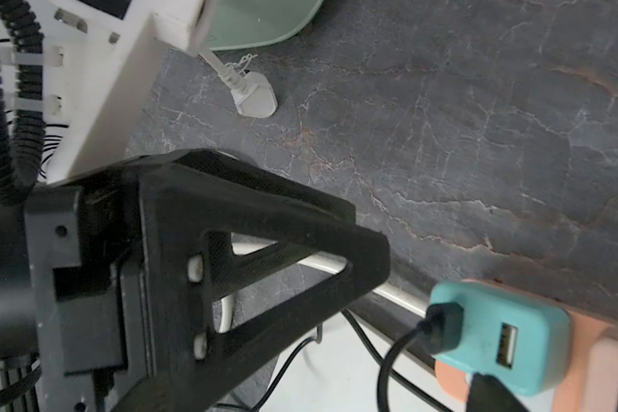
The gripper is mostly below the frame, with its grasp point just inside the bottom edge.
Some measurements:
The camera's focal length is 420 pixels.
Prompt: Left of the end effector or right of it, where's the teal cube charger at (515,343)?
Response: Right

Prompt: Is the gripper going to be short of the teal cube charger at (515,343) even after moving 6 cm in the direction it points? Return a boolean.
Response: False

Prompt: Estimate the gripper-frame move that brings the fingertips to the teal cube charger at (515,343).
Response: 6.2 cm to the right, 2.3 cm down and 3.4 cm forward

